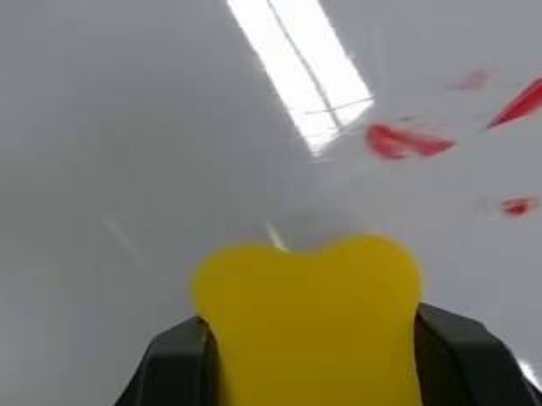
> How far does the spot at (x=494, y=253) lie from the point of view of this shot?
~11.9 centimeters
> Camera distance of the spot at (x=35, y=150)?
~12.1 centimeters
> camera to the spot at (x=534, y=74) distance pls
~12.5 centimeters
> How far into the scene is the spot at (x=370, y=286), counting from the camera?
~9.2 centimeters
